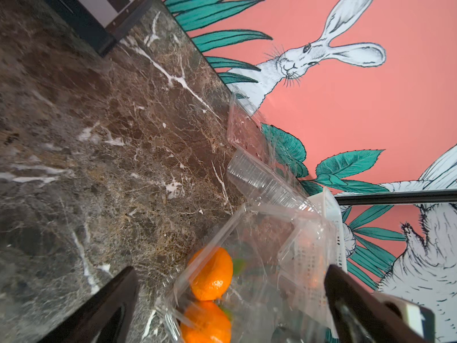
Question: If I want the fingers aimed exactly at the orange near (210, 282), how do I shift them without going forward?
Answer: 2.3 cm to the left, 13.6 cm down

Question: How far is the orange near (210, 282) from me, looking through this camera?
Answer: 23.4 cm

